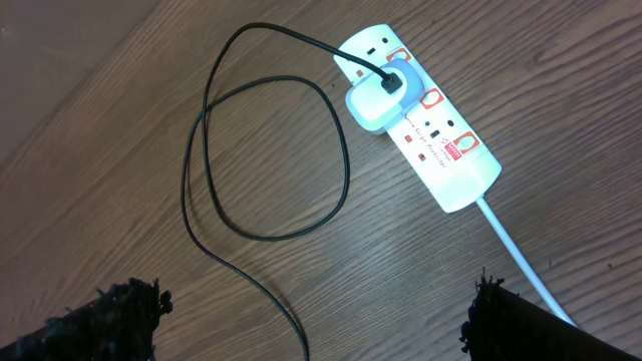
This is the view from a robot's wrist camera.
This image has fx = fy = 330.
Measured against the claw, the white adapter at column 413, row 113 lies right.
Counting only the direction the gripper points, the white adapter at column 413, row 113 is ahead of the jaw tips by 244 mm.
